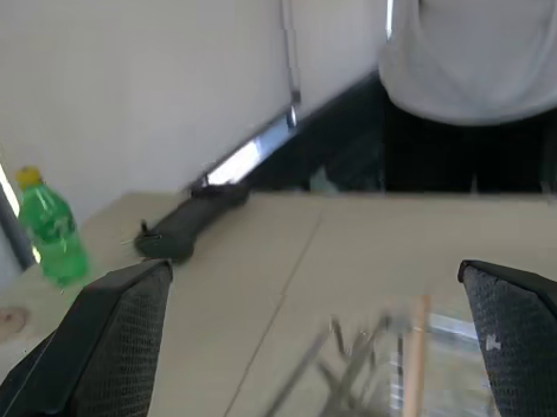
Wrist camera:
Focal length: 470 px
Q1. Calculate the distance from the surface at (409, 140) to the white shirt seen at (486, 26). Measure in millimetres. Reply in plain English.
A1. The estimated distance from the white shirt seen at (486, 26) to the surface at (409, 140) is 232 millimetres.

Q2. i need the depth for the white shirt seen at (486, 26)
Measure in millimetres. Reply in plain English.
A2. The white shirt seen at (486, 26) is at a depth of 814 millimetres.

Q3. Find the real distance, not the image one, between the surface at (555, 303) and the surface at (479, 320). Measure in millimetres. Reply in plain English.
A3. The segment joining the surface at (555, 303) and the surface at (479, 320) has a length of 25 millimetres.

Q4. Checking: how far is the surface at (479, 320) from my camera right now (millimetres)? Reply in plain English.
A4. The picture puts the surface at (479, 320) at a depth of 97 millimetres.

Q5. I need the actual distance from the surface at (135, 306) to the surface at (389, 382), not the on-screen one. Measure in millimetres. Reply in plain English.
A5. The actual distance between the surface at (135, 306) and the surface at (389, 382) is close to 336 millimetres.

Q6. Report the depth value at the surface at (409, 140). Measure in millimetres. Reply in plain English.
A6. The surface at (409, 140) lies at roughly 930 millimetres from the camera.

Q7. What's the camera depth reading for the surface at (89, 310) (millimetres)? Reply in plain English.
A7. Judging by eye, the surface at (89, 310) is 71 millimetres from the camera.

